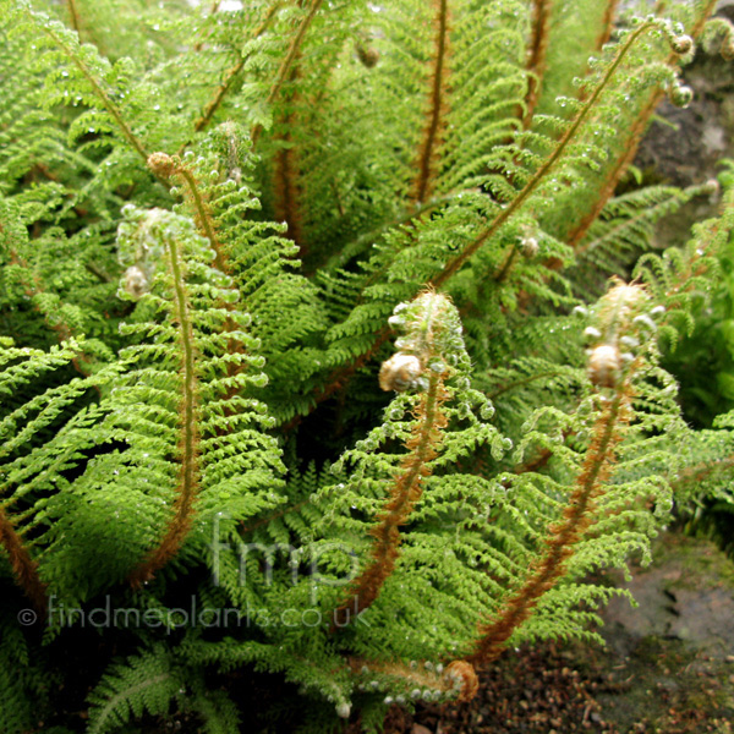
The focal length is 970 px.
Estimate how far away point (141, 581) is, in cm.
81.1
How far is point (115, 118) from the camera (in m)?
0.87
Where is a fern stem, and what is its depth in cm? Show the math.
Position in the image: (185, 441)
Endpoints: (148, 580), (177, 245)
Size in the image = √((177 - 148)² + (580 - 245)²) = 336 px
Physical size ≈ 25.0 cm
Depth = focal length · physical size / size in the image = 970 · 25.0 / 336 = 72.2 cm
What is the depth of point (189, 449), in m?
0.70
